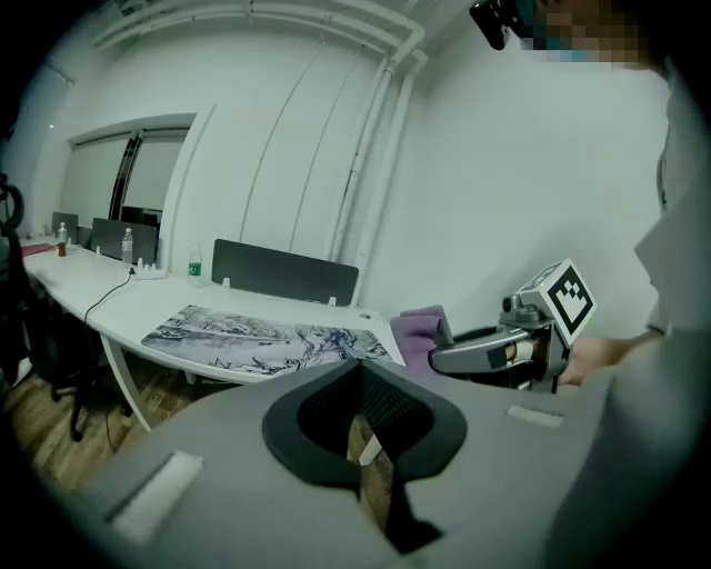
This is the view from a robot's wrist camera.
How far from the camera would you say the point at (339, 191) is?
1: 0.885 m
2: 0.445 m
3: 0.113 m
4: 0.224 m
1: 0.885 m
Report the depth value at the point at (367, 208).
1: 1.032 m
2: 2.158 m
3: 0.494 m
1: 1.032 m
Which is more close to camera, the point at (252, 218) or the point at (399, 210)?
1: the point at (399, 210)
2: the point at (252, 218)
2: the point at (252, 218)
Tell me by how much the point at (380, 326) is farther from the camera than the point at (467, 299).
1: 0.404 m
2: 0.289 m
2: 0.289 m
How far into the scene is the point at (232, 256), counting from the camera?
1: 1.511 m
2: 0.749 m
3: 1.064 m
2: 0.749 m
